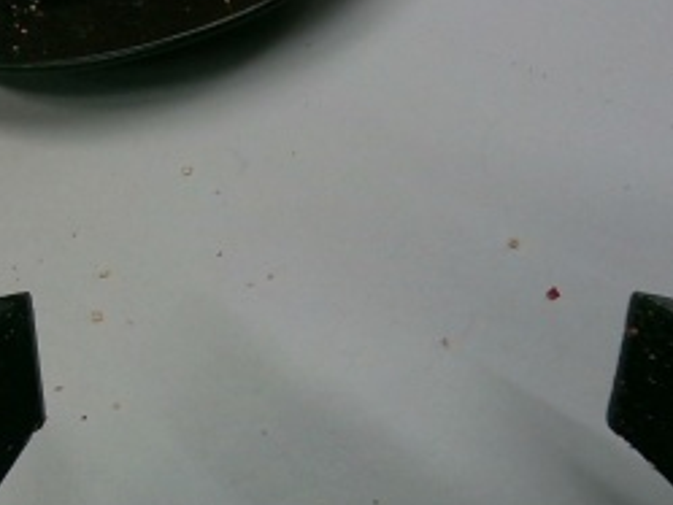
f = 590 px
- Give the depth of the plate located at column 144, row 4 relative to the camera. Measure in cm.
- Approx. 20.3 cm
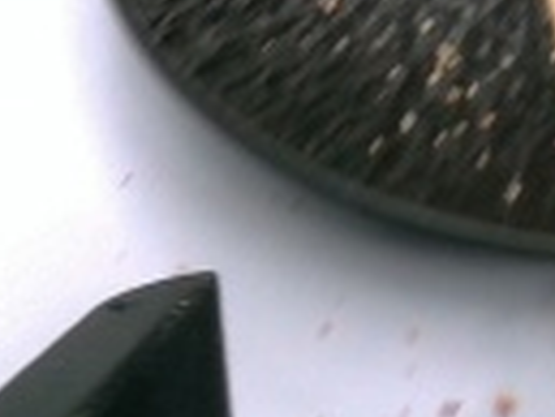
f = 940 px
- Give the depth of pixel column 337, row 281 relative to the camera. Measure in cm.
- Approx. 16.3 cm
